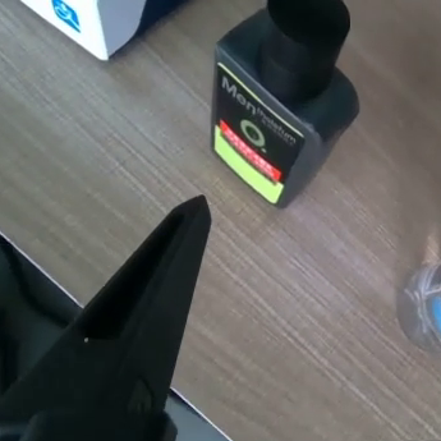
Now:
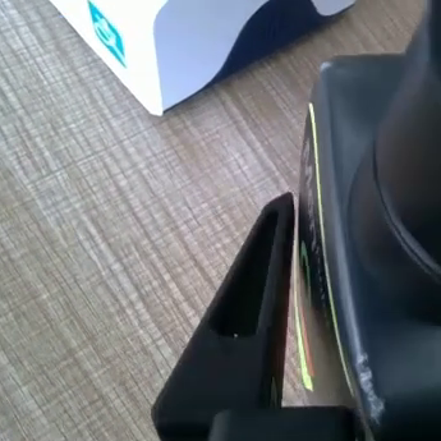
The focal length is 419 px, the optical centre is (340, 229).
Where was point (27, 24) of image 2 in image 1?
[4, 15]
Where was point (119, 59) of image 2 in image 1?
[75, 27]
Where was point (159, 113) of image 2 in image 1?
[105, 58]
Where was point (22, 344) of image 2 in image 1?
[60, 196]
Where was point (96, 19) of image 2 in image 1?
[56, 4]
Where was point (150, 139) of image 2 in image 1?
[103, 77]
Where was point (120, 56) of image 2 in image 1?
[75, 25]
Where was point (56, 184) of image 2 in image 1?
[54, 109]
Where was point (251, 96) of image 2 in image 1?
[161, 43]
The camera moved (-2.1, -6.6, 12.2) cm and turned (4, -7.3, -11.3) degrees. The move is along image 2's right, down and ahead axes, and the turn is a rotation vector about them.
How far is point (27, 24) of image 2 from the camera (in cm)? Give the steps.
In image 1: (4, 15)
Lens distortion: too large to triangulate
Estimated depth ≈ 15.9 cm
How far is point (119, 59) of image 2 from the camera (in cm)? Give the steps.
In image 1: (75, 27)
Lens distortion: small
Without the rotation = (75, 27) rotated by (-4, 7.3, 11.3) degrees = (188, 35)
Disparity in x = 188 - 119 = 69 px
Pixels from centre = 188 - 340 = -152 px
Depth = (focal length · move right - pixels from centre · move ahead) / disparity = (419 · (-2.1) - (-152) · 12.2) / 69 = (-879.9 - (-1854.4)) / 69 = 974.5 / 69 = 14.1 cm
